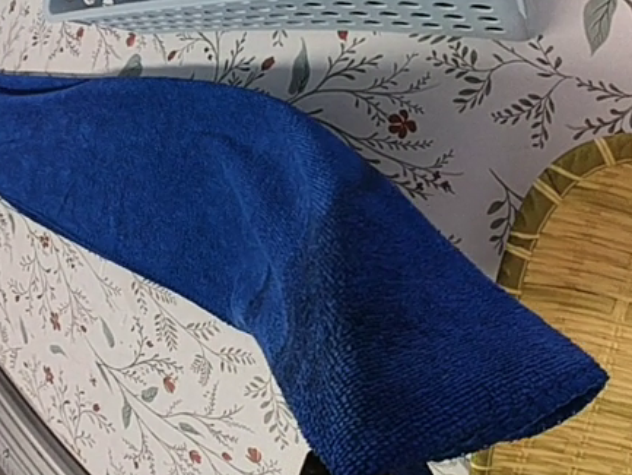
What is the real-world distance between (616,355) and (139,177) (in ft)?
1.01

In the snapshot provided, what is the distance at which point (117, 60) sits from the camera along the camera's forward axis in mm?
349

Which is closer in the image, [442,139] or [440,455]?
[440,455]

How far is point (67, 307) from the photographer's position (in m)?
0.40

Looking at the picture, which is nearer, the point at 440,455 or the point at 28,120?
the point at 440,455

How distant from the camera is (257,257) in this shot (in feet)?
0.91

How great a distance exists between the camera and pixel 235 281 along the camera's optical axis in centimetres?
28.6

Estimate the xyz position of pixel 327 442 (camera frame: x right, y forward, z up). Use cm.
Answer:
(0.2, 8.6, -3.8)

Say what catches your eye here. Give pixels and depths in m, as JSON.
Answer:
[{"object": "blue towel", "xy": [235, 217], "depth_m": 0.286}]

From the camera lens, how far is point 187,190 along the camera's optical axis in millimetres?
307

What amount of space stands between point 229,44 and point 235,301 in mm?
158

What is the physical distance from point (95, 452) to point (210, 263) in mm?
250

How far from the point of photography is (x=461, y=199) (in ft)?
0.76

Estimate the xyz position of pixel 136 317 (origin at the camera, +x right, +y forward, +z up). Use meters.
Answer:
(-0.133, 0.351, -0.060)

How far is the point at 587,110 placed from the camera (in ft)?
0.65

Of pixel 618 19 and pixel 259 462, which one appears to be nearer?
pixel 618 19

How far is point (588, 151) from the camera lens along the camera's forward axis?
0.552 feet

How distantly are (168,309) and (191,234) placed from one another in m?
0.06
